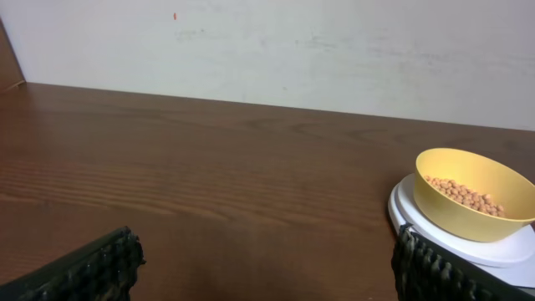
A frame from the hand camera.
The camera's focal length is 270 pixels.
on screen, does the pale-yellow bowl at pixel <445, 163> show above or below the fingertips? Above.
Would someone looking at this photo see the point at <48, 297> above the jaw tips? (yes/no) No.
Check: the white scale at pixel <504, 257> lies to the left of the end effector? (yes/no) No.
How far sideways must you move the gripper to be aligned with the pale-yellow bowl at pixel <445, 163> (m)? Right 0.218 meters.
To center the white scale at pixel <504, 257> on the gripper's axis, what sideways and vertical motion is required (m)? Right 0.229 meters, down 0.137 meters.
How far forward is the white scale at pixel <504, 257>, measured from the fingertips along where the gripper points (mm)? 120 millimeters.
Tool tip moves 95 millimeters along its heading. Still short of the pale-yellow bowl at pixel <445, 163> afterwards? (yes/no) Yes.
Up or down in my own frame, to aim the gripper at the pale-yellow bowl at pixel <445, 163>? Down.
